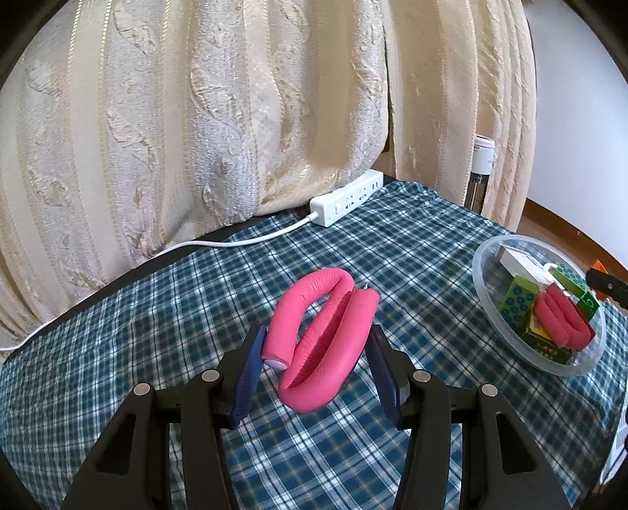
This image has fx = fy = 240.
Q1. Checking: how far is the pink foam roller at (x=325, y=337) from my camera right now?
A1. It's roughly 4.5 inches from the lens.

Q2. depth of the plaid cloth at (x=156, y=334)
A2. Its depth is about 9.6 inches.

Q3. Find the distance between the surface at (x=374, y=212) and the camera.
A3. About 15.7 inches.

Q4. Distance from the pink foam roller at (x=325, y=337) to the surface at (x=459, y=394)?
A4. I get 2.6 inches.

